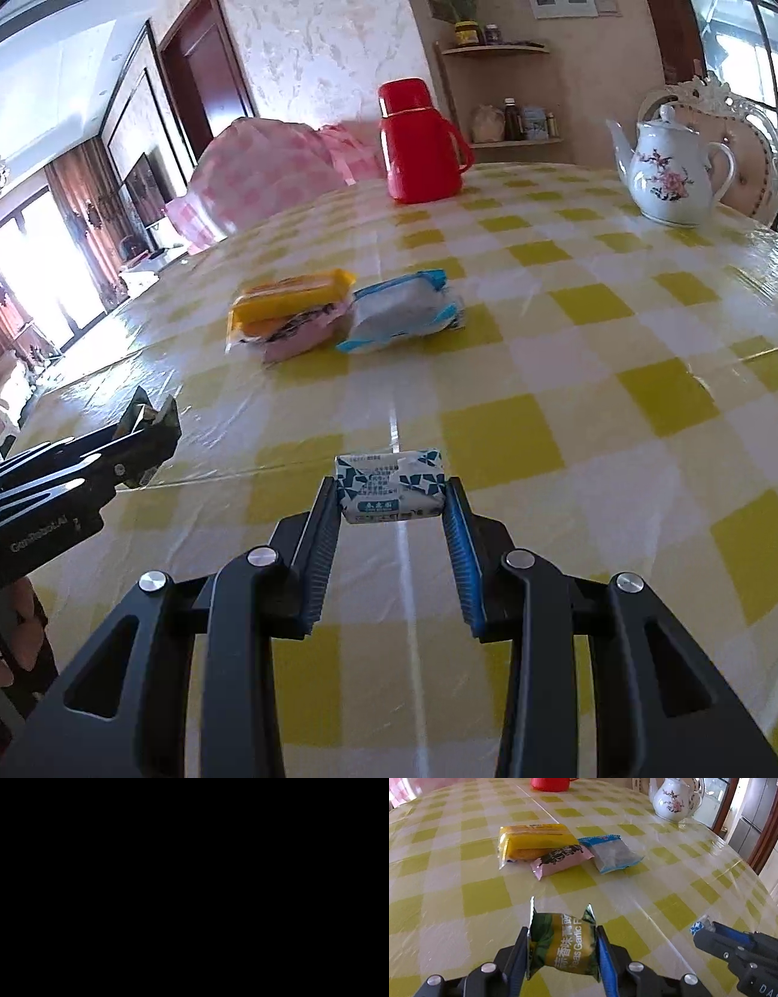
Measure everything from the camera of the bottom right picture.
Along its longest axis, how long is the pink packet at (x=561, y=861) in centimeters? Just the number. 8.0
How wide should I open the fingers to get around the pink packet at (x=561, y=861) in centimeters? Just the number. 2.9
How far is the pink packet at (x=561, y=861) located from the yellow packet at (x=534, y=841) in centimeters? Just the number. 4.6
